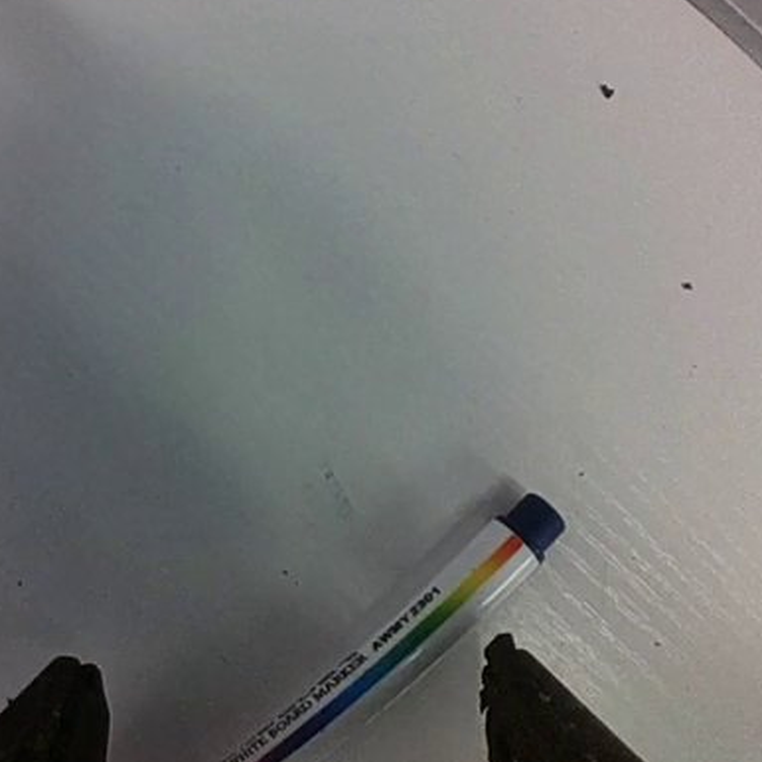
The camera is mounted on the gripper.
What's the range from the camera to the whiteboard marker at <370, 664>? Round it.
10 cm
